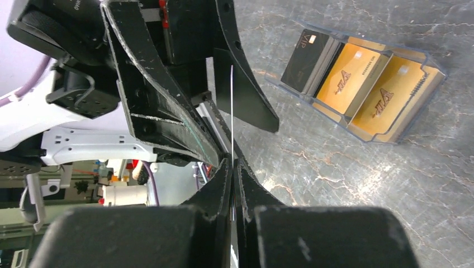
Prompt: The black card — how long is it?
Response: 8.5cm

